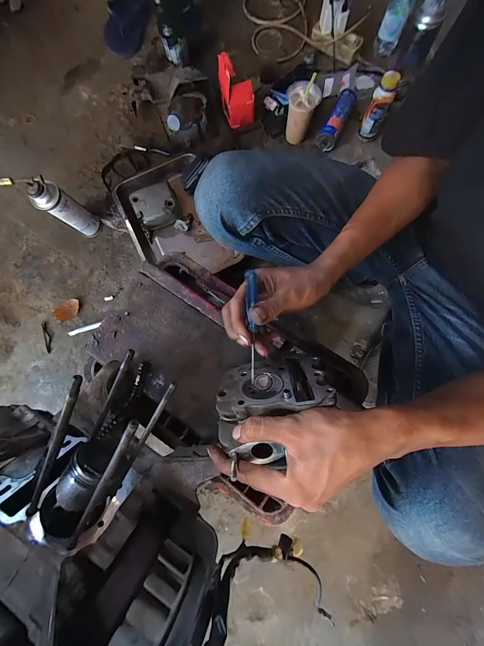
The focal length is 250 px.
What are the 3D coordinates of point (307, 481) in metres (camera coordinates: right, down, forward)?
(0.056, 0.134, 0.208)

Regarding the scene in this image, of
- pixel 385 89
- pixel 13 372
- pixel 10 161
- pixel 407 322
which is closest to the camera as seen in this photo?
pixel 407 322

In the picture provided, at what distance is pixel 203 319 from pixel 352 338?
45.1 centimetres

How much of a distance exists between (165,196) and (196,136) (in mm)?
230

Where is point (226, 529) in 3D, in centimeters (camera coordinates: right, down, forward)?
(-3.8, 51.2, 61.1)

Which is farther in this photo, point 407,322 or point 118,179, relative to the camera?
point 118,179

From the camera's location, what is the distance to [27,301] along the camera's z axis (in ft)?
2.312

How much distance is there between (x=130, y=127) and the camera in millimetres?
749

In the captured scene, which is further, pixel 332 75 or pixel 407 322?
pixel 332 75

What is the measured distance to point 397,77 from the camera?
582 millimetres

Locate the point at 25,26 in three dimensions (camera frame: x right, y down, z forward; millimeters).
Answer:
(-735, -1007, 836)

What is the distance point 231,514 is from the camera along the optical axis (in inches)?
24.41

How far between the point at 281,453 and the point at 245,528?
245 millimetres

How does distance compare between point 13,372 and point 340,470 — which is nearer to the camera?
point 340,470

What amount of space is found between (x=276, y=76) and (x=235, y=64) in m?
0.130

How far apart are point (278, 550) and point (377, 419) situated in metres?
0.237

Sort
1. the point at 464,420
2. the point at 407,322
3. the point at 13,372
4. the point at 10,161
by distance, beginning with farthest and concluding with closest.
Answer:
the point at 10,161
the point at 13,372
the point at 407,322
the point at 464,420

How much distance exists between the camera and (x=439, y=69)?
239 millimetres

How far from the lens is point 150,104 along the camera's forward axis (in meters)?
0.710

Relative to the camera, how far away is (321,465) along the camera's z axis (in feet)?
0.682

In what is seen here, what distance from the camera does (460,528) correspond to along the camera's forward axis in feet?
0.762

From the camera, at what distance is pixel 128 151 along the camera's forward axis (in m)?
0.723

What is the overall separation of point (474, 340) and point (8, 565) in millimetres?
583
